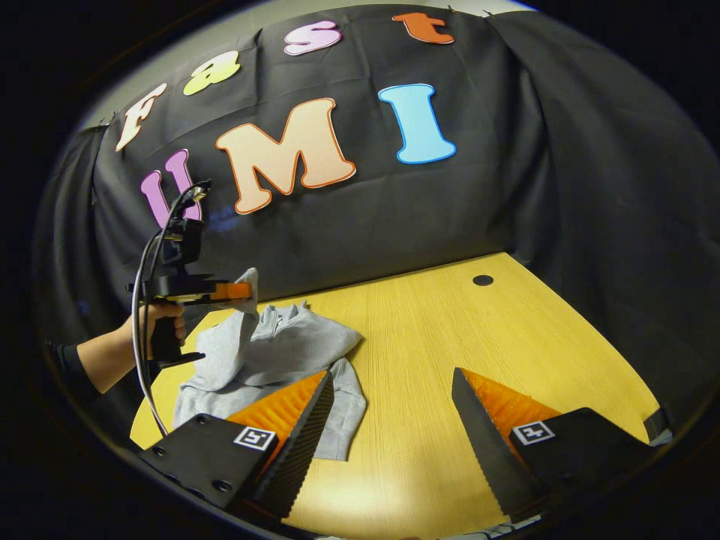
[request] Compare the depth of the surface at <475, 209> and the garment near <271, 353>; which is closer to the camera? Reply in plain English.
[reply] The garment near <271, 353> is nearer the lens.
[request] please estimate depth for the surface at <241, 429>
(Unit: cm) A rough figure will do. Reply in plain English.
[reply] I'd say 7 cm.
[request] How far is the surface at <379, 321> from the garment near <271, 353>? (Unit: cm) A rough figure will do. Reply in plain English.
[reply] About 26 cm.
